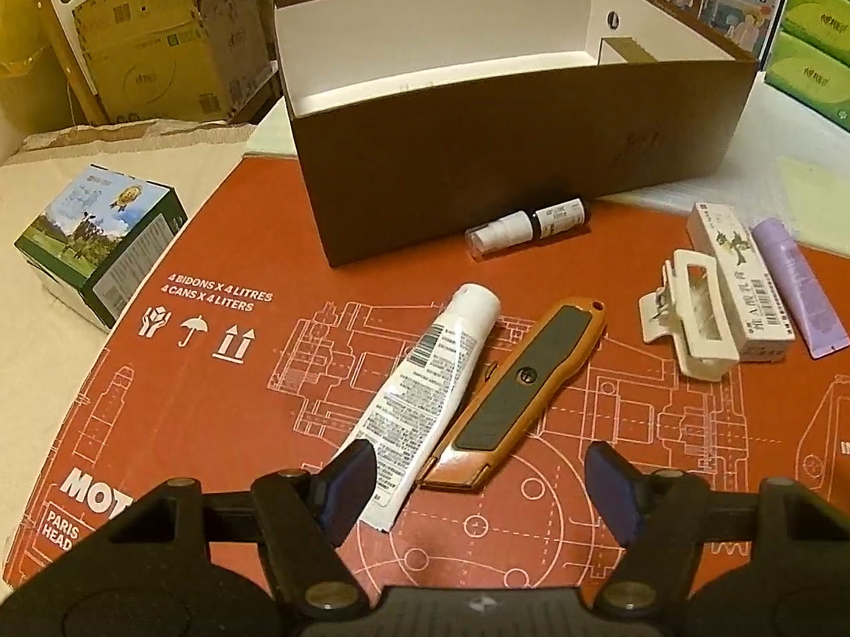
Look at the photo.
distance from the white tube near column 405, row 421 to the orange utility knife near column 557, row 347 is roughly 90 mm
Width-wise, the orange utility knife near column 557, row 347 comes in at 33 mm.
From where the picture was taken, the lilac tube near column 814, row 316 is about 304 mm away.
